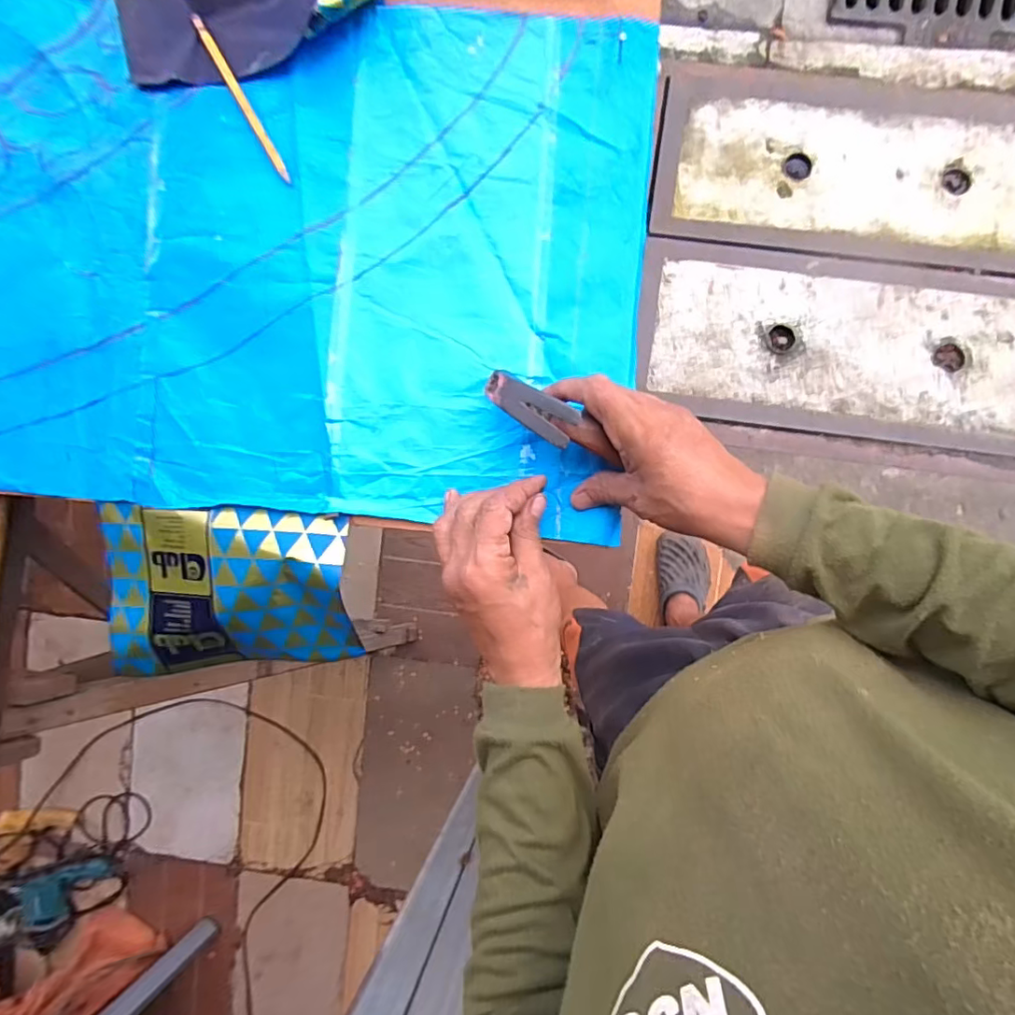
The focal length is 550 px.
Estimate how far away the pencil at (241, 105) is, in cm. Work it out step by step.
Edge pixels: (192, 14), (289, 184)
True span parallel to the image plane ≈ 15.3 cm
Span in pixels = √((289 - 192)² + (184 - 14)²) = 196 px
Distance from the camera = focal length · true span / span in pixels = 550 · 15.3 / 196 = 42.9 cm
